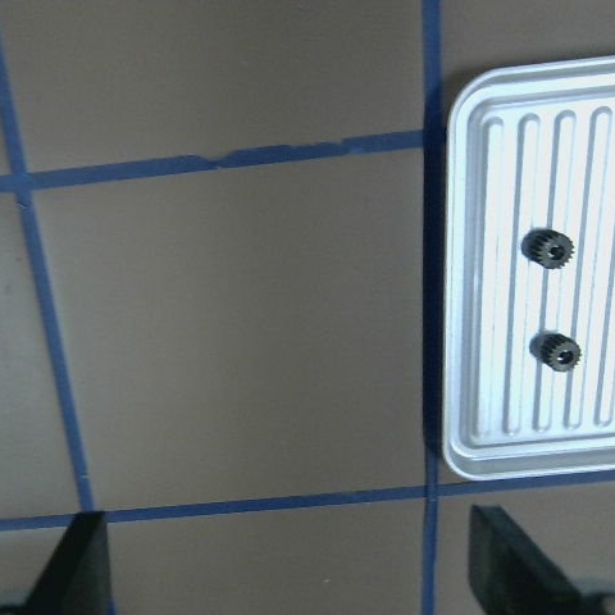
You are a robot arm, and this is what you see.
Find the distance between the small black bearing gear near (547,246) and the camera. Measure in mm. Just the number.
354
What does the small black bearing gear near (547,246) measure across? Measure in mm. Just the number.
28
